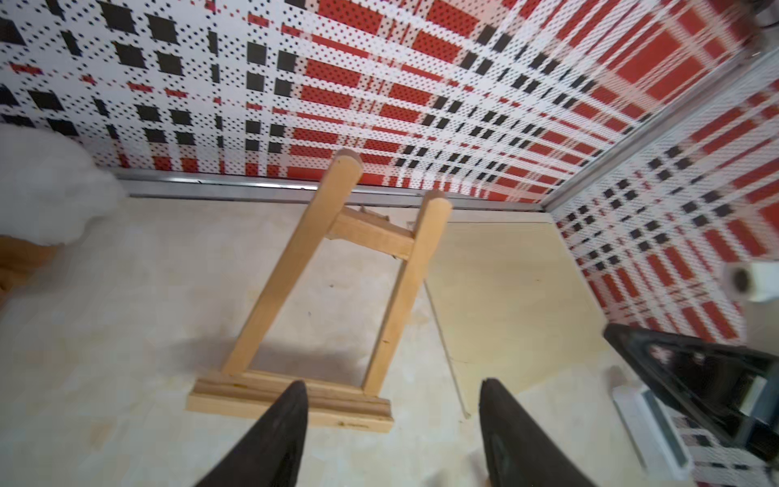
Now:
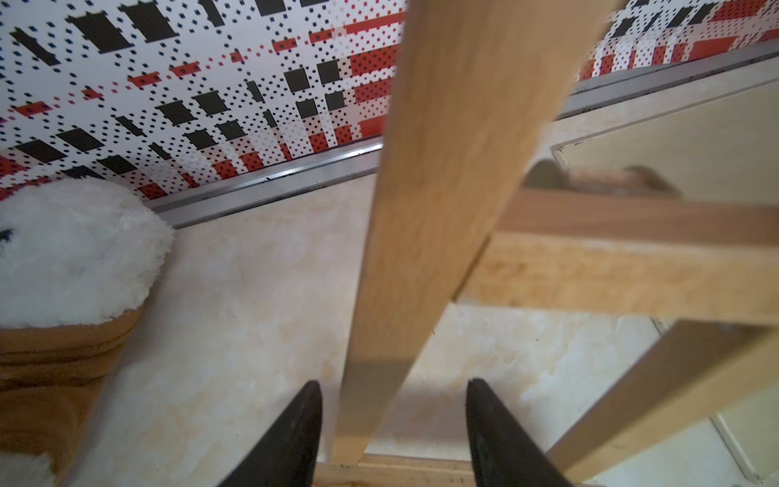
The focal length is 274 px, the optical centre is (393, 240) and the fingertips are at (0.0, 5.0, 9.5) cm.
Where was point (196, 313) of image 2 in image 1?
[107, 265]
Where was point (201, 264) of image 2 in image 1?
[122, 229]
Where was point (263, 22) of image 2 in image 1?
[246, 91]
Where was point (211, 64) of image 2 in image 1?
[197, 97]
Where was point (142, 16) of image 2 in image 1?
[167, 60]
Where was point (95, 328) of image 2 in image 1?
[33, 247]
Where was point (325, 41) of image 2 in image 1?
[281, 114]
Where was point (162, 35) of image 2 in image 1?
[173, 72]
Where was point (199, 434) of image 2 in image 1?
[89, 362]
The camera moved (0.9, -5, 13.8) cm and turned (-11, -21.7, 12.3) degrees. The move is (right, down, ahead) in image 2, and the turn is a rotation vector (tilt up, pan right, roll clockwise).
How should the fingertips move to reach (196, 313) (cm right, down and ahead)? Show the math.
In image 1: (107, 265)
Lens distortion: small
With the camera's turn undone = (107, 265) rotated by (11, 21.7, -12.3) degrees = (273, 249)
Disparity in x = 273 - 196 = 77 px
Pixels from centre = 273 - 393 = -120 px
Depth = (focal length · move right - pixels from centre · move ahead) / disparity = (274 · 0.9 - (-120) · 13.8) / 77 = (246.6 - (-1656)) / 77 = 1902.6 / 77 = 24.7 cm
Right of the camera ≈ -17.8 cm
Down from the camera ≈ 6.2 cm
From the fingertips = (right, down, depth) - fingertips = (-17.8, 6.2, 24.7) - (0.0, 5.0, 9.5) = (-17.8, 1.2, 15.2) cm
Between the fingers? no
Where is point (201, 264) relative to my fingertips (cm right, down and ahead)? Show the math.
In image 1: (122, 229)
Lens distortion: small
With the camera's turn undone = (122, 229) rotated by (11, 21.7, -12.3) degrees = (273, 220)
Disparity in x = 273 - 201 = 72 px
Pixels from centre = 273 - 393 = -120 px
Depth = (focal length · move right - pixels from centre · move ahead) / disparity = (274 · 0.9 - (-120) · 13.8) / 72 = (246.6 - (-1656)) / 72 = 1902.6 / 72 = 26.4 cm
Right of the camera ≈ -18.6 cm
Down from the camera ≈ 2.2 cm
From the fingertips = (right, down, depth) - fingertips = (-18.6, 2.2, 26.4) - (0.0, 5.0, 9.5) = (-18.6, -2.8, 16.9) cm
Between the fingers? no
